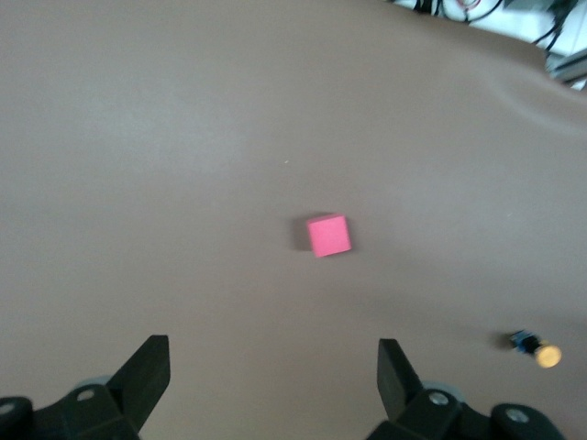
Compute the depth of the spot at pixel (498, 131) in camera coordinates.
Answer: It's roughly 65 centimeters from the lens.
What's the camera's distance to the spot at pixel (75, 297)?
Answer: It's roughly 64 centimeters from the lens.
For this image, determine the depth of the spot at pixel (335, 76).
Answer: 63 centimeters, roughly.
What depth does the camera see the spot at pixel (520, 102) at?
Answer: Maybe 64 centimeters.
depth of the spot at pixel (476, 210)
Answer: 66 centimeters.
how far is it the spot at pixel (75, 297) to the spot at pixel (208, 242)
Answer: About 26 centimeters, straight-line.
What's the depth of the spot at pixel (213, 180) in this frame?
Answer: 63 centimeters.
